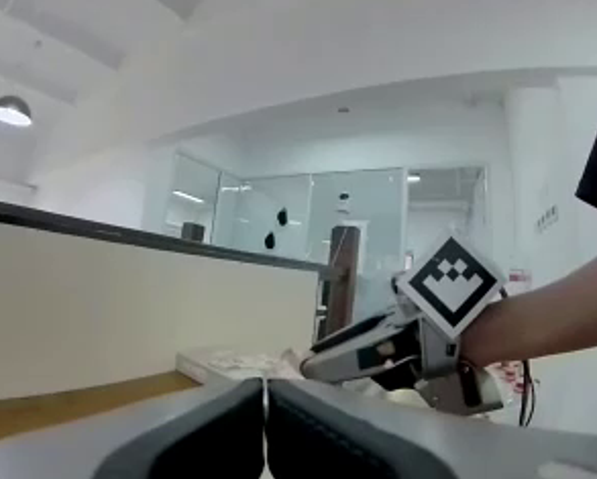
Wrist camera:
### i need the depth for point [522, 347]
0.23 metres.

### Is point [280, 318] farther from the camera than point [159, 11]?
No.

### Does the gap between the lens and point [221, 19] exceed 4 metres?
No.

